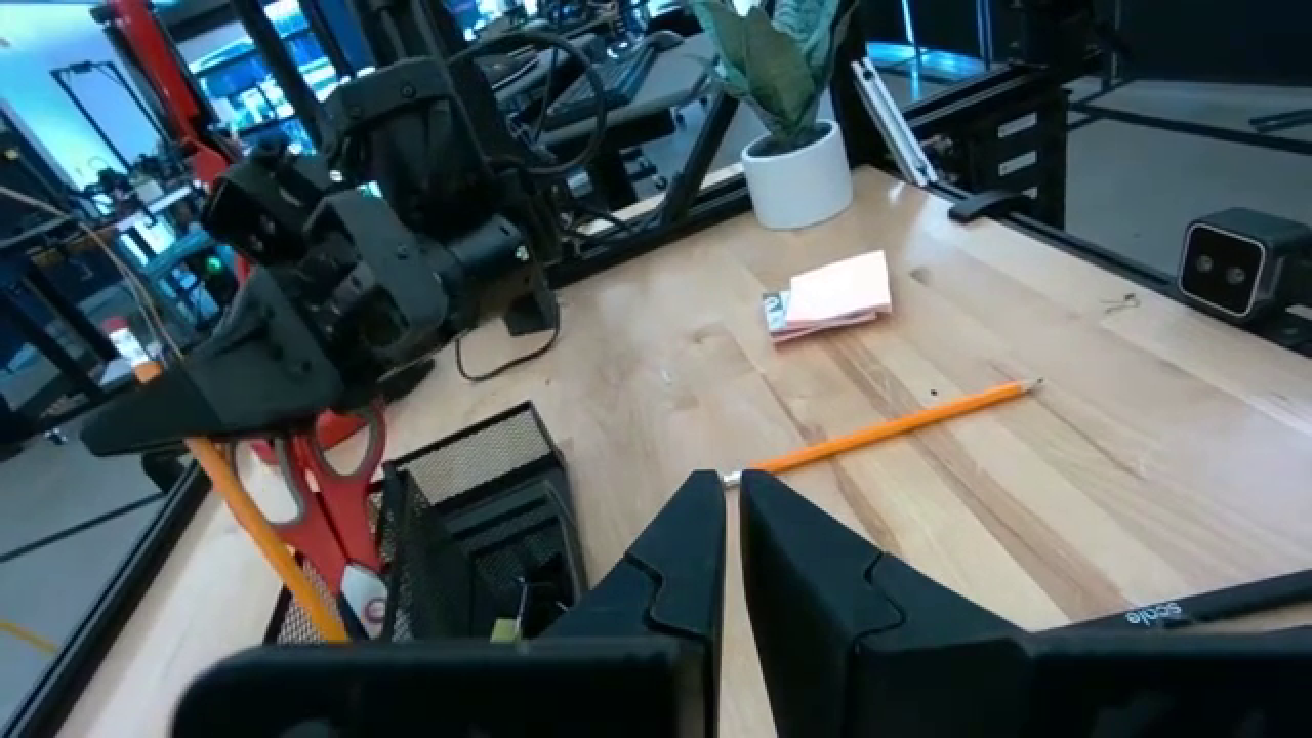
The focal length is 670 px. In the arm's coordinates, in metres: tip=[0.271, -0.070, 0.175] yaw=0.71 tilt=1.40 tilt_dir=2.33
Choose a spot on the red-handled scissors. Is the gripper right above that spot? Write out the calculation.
Red-handled scissors: pixel (339, 503)
Where the gripper would land: below the picture
Error right in the picture ≈ -0.177 m
Error up in the picture ≈ 0.132 m
Picture right, in the arm's axes = (cos(yaw), sin(yaw)) = (cos(0.71), sin(0.71)) = (0.758, 0.652)
Picture up, in the arm's axes = (-sin(yaw), cos(yaw)) = (-0.652, 0.758)
Move = error right × picture right + error up × picture up = -0.177 × (0.758, 0.652) + 0.132 × (-0.652, 0.758) = (-0.220, -0.015) m
New position = tip + move = (0.271, -0.070) + (-0.220, -0.015) = (0.051, -0.085) m
Distance to move = √((-0.220)² + (-0.015)²) = 0.221 m
Lined up (within 0.02 m)? 0.221 ≥ 0.02, so no
